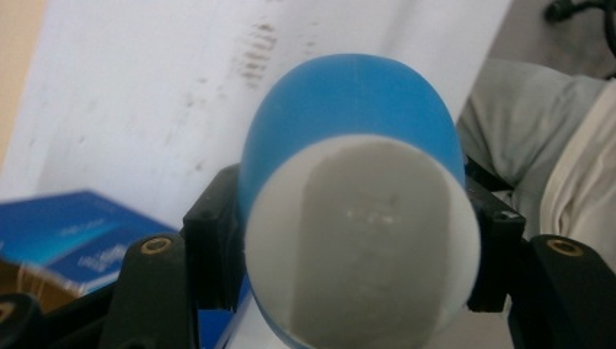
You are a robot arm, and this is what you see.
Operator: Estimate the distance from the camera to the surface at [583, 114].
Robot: about 424 mm
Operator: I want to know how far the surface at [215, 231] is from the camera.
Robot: about 74 mm
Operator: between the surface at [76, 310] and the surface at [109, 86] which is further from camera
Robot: the surface at [109, 86]
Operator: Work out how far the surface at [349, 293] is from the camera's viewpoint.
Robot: about 61 mm
